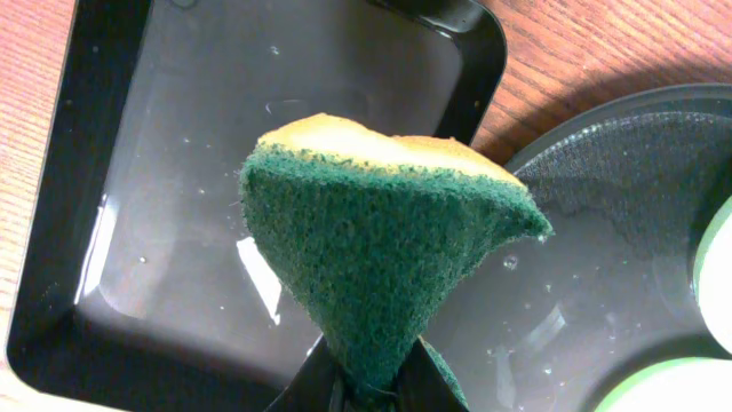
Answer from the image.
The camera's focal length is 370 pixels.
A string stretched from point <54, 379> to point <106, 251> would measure 7.3 centimetres.
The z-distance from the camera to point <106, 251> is 22.4 centimetres.
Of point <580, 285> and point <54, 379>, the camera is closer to point <54, 379>.
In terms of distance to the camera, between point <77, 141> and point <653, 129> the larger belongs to point <653, 129>.
